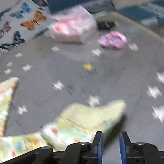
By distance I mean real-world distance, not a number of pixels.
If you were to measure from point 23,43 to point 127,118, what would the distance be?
52.5cm

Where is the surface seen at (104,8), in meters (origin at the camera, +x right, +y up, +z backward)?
(0.220, 0.820, -1.799)

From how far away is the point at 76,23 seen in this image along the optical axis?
457 millimetres

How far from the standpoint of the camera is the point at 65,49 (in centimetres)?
47.0

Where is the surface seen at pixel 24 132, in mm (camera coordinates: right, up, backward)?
(-99, -83, -275)

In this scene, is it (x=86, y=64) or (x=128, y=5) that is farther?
(x=128, y=5)

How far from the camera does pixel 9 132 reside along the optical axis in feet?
0.939

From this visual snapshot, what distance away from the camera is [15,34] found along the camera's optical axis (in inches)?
58.04

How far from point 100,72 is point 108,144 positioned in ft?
0.527

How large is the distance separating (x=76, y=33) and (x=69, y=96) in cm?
21.0

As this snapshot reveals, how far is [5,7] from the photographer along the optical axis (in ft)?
5.826

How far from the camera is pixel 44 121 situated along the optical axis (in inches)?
11.09

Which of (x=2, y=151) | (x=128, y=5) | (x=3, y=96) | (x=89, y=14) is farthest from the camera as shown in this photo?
(x=128, y=5)

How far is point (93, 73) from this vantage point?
34.5cm

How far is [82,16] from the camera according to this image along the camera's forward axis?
1.517 feet

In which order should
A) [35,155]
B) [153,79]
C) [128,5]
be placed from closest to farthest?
1. [35,155]
2. [153,79]
3. [128,5]

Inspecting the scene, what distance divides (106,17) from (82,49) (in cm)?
22.7

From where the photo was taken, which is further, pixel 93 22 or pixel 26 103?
pixel 93 22

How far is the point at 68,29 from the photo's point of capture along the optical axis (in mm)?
470

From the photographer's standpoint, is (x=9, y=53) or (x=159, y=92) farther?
(x=9, y=53)

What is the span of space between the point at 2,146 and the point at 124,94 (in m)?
0.216

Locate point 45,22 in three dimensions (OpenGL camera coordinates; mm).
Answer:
(-357, 554, -1537)

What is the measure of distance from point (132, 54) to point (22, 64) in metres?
0.303
